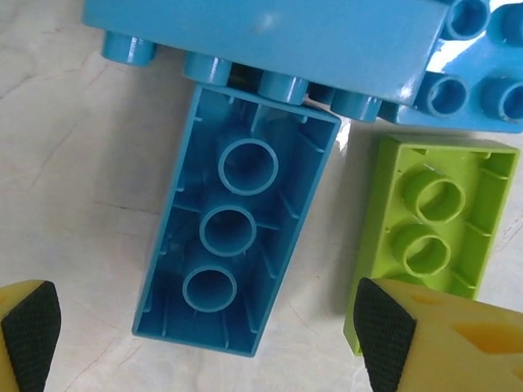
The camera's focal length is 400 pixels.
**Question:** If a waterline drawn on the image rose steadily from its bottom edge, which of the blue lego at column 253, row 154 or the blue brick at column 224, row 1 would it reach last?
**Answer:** the blue brick

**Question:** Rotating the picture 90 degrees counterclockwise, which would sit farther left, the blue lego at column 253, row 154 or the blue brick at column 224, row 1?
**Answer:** the blue brick

